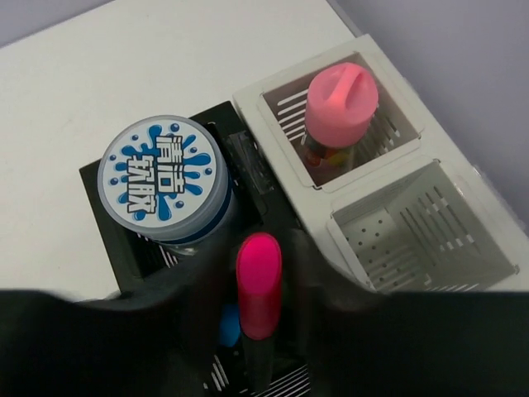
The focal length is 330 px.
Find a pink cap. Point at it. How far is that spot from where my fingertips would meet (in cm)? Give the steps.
Where the fingertips would meet: at (259, 237), depth ≈ 14.9 cm
Pink cap: at (342, 98), depth ≈ 17.8 cm
Ahead = object depth - fingertip depth = 17.8 - 14.9 = 2.9 cm
Right of the fingertips ≈ 4.5 cm
Down from the fingertips ≈ -7.2 cm
Straight-line distance = sqrt(ahead^2 + right^2 + down^2) = sqrt(2.9^2 + 4.5^2 + (-7.2)^2) = 9.0 cm
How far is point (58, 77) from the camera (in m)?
0.383
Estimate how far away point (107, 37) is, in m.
0.398
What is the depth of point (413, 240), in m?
0.273
